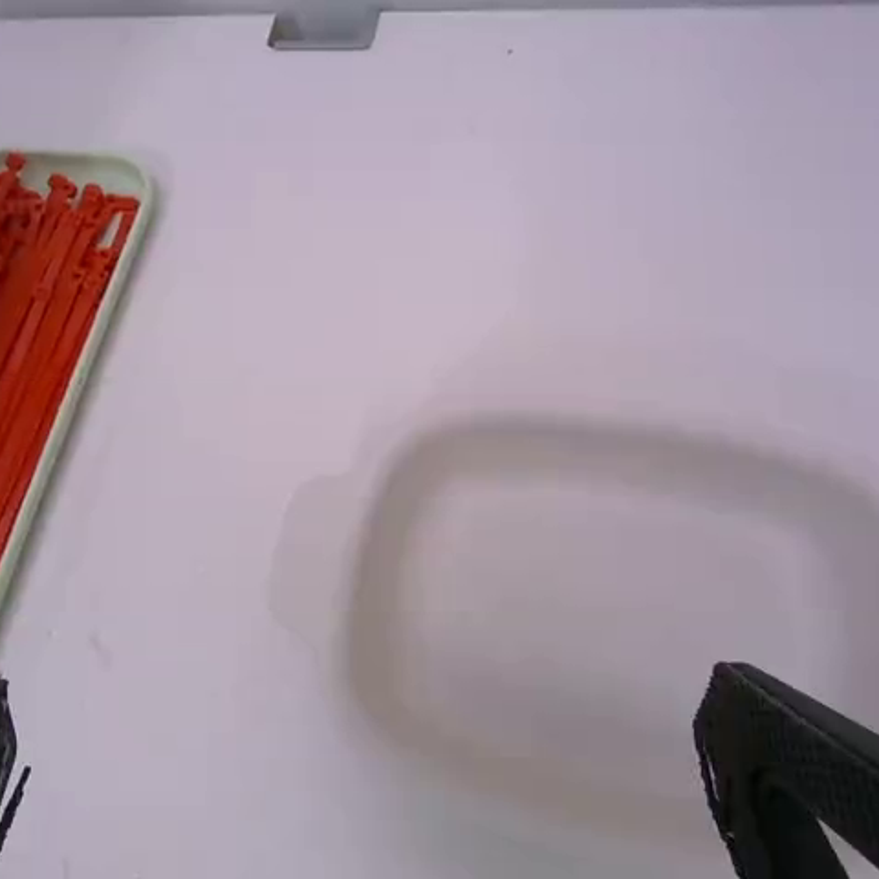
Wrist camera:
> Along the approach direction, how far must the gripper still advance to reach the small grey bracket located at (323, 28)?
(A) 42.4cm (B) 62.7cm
A
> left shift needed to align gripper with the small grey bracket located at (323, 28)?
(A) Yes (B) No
A
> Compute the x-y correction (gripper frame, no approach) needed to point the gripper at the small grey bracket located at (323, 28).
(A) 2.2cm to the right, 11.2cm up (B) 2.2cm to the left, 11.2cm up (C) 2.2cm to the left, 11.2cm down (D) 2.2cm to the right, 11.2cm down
B
